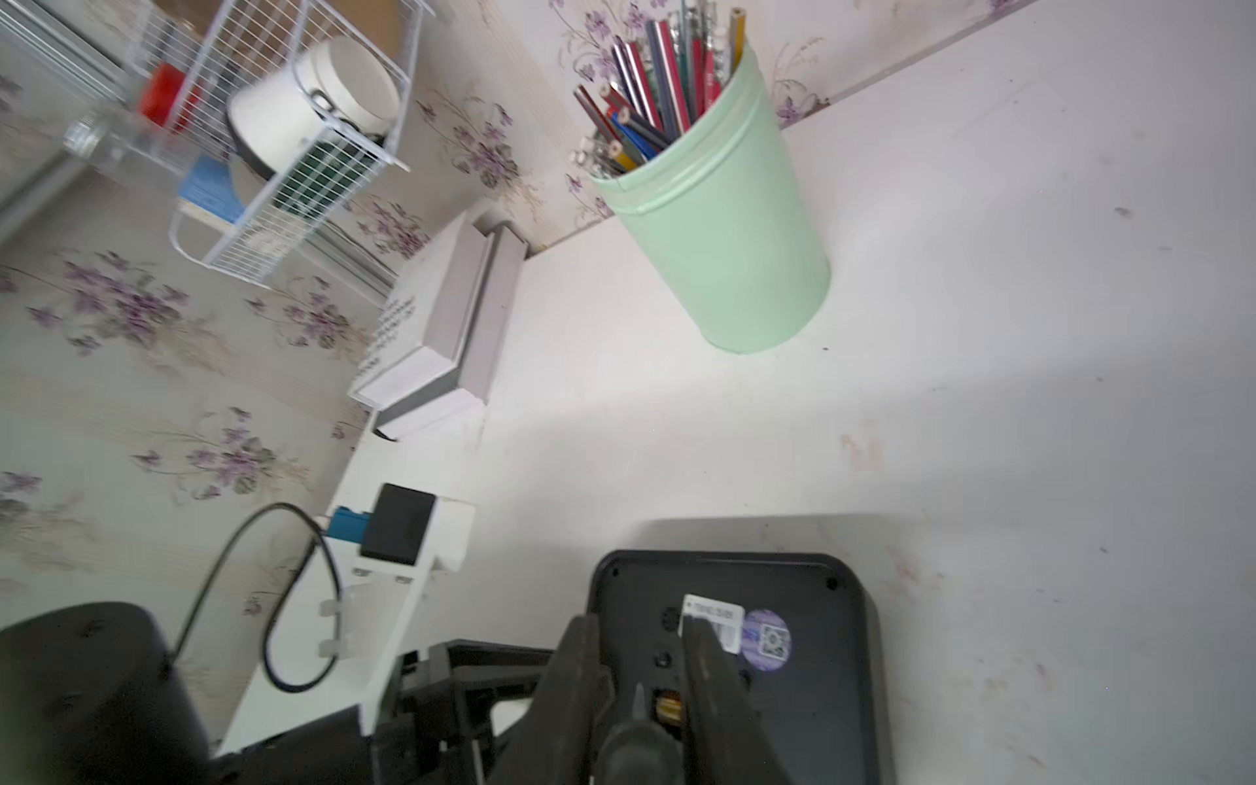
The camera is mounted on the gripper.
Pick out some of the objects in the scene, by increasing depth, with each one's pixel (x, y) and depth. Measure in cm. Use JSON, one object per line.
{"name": "light green cup", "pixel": [720, 214], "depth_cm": 23.6}
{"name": "colored pencil", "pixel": [658, 42], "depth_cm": 25.4}
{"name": "white mug", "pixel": [271, 120], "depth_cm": 34.7}
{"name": "white wire basket", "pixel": [246, 42], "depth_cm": 35.9}
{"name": "blue object", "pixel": [208, 186], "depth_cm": 41.1}
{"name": "red object", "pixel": [157, 98], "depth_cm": 42.0}
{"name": "white book", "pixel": [422, 331], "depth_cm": 47.3}
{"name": "white book", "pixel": [467, 387], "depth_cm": 48.6}

